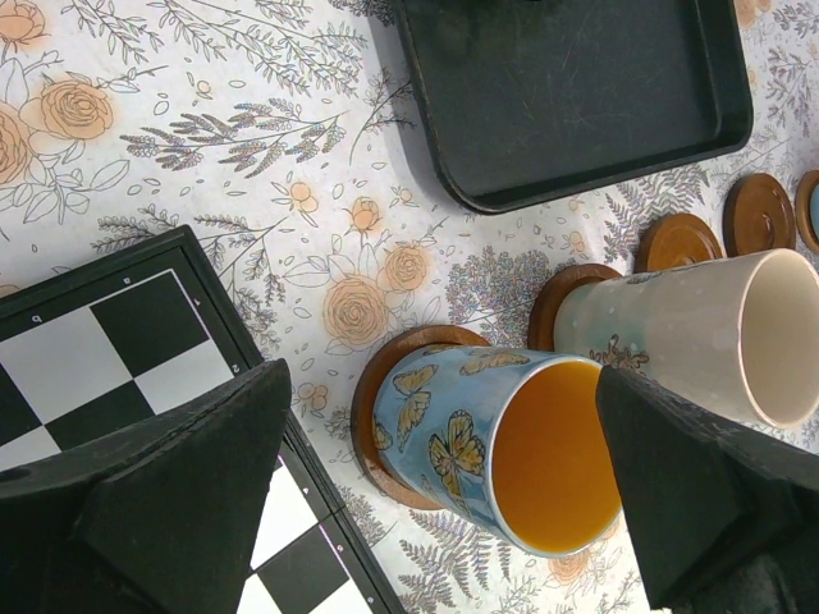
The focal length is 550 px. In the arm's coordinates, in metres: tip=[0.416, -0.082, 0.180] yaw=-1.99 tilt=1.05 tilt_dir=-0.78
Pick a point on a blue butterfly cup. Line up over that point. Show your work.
Blue butterfly cup: at (489, 438)
Spot straight below the gripper: (284, 369)
Gap right in the image ~ 0.046 m
Gap up in the image ~ -0.024 m
Image right, in the arm's axes = (cos(yaw), sin(yaw)) = (cos(-1.99), sin(-1.99)) = (-0.407, -0.913)
Image up, in the arm's axes = (-sin(yaw), cos(yaw)) = (0.913, -0.407)
Move = gap right * image right + gap up * image up = 0.046 * (-0.407, -0.913) + (-0.024) * (0.913, -0.407) = (-0.041, -0.032) m
Goal = tip + move = (0.416, -0.082) + (-0.041, -0.032) = (0.375, -0.114) m
Distance to move = sqrt((-0.041)**2 + (-0.032)**2) = 0.052 m
Already lined up (within 0.02 m)? 0.052 >= 0.02, so no
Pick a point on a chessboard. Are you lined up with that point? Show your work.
Chessboard: at (94, 351)
Spot straight below the gripper: (284, 369)
Gap right in the image ~ -0.085 m
Gap up in the image ~ 0.008 m
Image right, in the arm's axes = (cos(yaw), sin(yaw)) = (cos(-1.99), sin(-1.99)) = (-0.407, -0.913)
Image up, in the arm's axes = (-sin(yaw), cos(yaw)) = (0.913, -0.407)
Move = gap right * image right + gap up * image up = -0.085 * (-0.407, -0.913) + 0.008 * (0.913, -0.407) = (0.042, 0.074) m
Goal = tip + move = (0.416, -0.082) + (0.042, 0.074) = (0.458, -0.008) m
Distance to move = sqrt(0.042**2 + 0.074**2) = 0.085 m
Lined up (within 0.02 m)? 0.085 >= 0.02, so no
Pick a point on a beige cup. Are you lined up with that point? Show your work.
Beige cup: at (715, 325)
Spot straight below the gripper: (284, 369)
Gap right in the image ~ 0.171 m
Gap up in the image ~ 0.021 m
Image right, in the arm's axes = (cos(yaw), sin(yaw)) = (cos(-1.99), sin(-1.99)) = (-0.407, -0.913)
Image up, in the arm's axes = (-sin(yaw), cos(yaw)) = (0.913, -0.407)
Move = gap right * image right + gap up * image up = 0.171 * (-0.407, -0.913) + 0.021 * (0.913, -0.407) = (-0.050, -0.165) m
Goal = tip + move = (0.416, -0.082) + (-0.050, -0.165) = (0.366, -0.247) m
Distance to move = sqrt((-0.050)**2 + (-0.165)**2) = 0.172 m
Lined up (within 0.02 m)? 0.172 >= 0.02, so no
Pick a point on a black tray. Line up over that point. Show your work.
Black tray: at (584, 95)
Spot straight below the gripper: (284, 369)
Gap right in the image ~ 0.214 m
Gap up in the image ~ 0.201 m
Image right, in the arm's axes = (cos(yaw), sin(yaw)) = (cos(-1.99), sin(-1.99)) = (-0.407, -0.913)
Image up, in the arm's axes = (-sin(yaw), cos(yaw)) = (0.913, -0.407)
Move = gap right * image right + gap up * image up = 0.214 * (-0.407, -0.913) + 0.201 * (0.913, -0.407) = (0.096, -0.277) m
Goal = tip + move = (0.416, -0.082) + (0.096, -0.277) = (0.512, -0.359) m
Distance to move = sqrt(0.096**2 + (-0.277)**2) = 0.293 m
Already lined up (within 0.02 m)? 0.293 >= 0.02, so no
